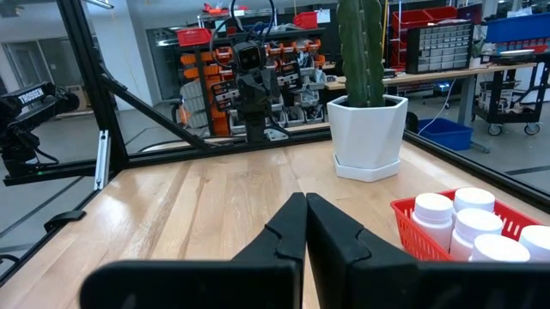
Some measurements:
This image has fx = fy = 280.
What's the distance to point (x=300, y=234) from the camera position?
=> 7.0 cm
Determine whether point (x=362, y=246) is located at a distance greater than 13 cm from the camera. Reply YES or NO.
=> NO
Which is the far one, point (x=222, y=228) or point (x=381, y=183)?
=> point (x=381, y=183)
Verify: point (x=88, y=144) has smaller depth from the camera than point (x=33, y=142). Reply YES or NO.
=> NO
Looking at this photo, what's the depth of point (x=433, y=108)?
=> 349.6 cm
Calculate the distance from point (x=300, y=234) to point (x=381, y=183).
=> 47.1 cm
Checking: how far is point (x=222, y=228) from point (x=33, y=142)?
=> 62.2 cm
